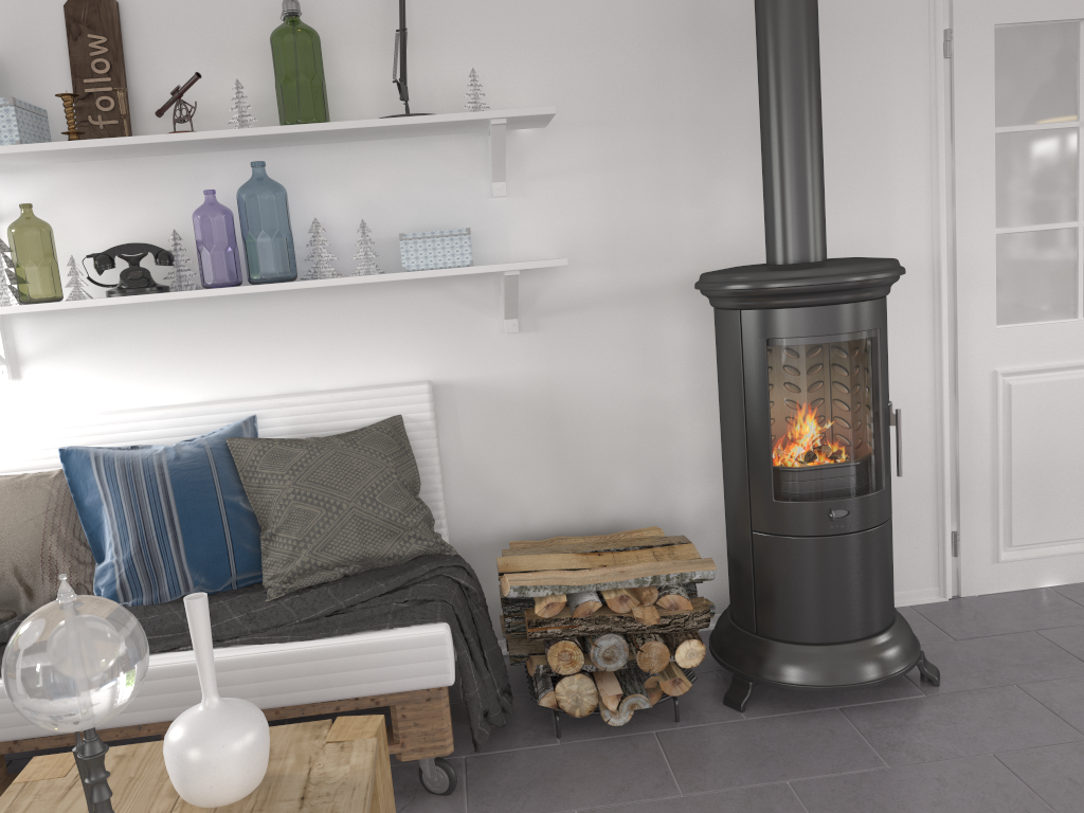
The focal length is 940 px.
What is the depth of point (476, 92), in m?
2.62
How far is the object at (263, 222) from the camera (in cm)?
262.6
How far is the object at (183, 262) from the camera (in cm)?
268.3
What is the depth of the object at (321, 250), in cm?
271.4
